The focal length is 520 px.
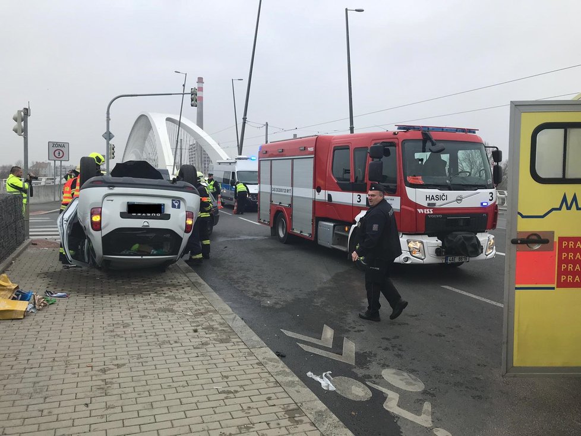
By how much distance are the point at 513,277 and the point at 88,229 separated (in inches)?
232

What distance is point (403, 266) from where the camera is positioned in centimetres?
1064

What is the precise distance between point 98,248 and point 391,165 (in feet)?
16.5

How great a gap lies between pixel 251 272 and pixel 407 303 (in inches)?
152

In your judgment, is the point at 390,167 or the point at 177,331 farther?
the point at 390,167

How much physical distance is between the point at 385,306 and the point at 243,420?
418cm

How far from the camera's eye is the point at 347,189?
10.3 meters

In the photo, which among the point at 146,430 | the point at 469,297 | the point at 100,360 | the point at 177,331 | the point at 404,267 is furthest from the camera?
the point at 404,267

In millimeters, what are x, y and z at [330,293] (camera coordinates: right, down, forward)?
(630, 1199, 8375)

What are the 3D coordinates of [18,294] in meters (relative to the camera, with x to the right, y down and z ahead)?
(-3.43, 0.96, 6.62)

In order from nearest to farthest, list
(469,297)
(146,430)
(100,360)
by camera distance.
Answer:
(146,430), (100,360), (469,297)

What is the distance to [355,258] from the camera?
263 inches

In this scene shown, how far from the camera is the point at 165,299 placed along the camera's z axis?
24.1ft

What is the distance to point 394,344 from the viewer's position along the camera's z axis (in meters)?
5.85

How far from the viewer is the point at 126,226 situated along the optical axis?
25.3 ft

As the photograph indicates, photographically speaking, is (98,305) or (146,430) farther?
(98,305)

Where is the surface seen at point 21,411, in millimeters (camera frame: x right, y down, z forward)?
(-1951, 1403, 3809)

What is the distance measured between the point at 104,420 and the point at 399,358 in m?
2.97

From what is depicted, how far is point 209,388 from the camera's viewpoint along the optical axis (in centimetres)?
434

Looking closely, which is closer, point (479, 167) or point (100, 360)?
point (100, 360)

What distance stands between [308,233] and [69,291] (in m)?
5.74

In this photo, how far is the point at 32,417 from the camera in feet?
12.2

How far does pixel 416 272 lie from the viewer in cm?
1002
